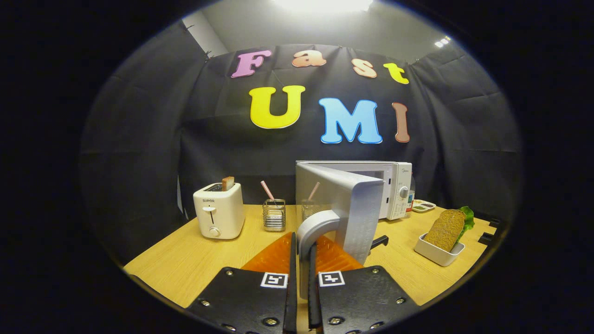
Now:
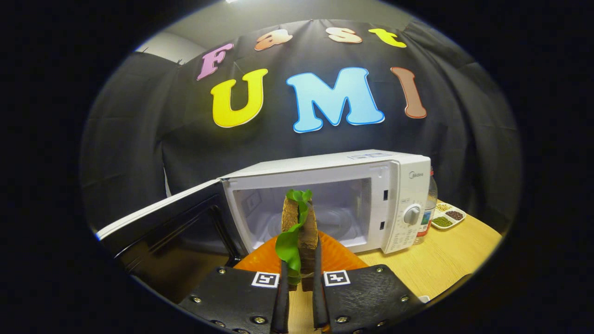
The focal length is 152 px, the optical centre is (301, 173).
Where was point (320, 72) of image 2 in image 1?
[344, 99]
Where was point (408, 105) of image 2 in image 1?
[398, 132]
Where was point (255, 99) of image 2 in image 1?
[293, 110]
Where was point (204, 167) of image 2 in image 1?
[231, 158]
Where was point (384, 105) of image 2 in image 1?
[382, 131]
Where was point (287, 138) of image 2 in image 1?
[315, 145]
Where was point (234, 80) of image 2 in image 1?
[273, 89]
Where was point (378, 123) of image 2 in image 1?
[377, 144]
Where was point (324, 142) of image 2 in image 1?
[341, 152]
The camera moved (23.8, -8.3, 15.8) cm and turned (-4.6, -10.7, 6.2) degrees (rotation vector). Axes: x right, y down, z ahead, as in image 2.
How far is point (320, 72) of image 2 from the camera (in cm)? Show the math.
In image 1: (344, 99)
Lens distortion: too large to triangulate
Depth ≈ 48.8 cm
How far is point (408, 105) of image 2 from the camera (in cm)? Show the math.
In image 1: (398, 132)
Lens distortion: too large to triangulate
Depth ≈ 44.7 cm
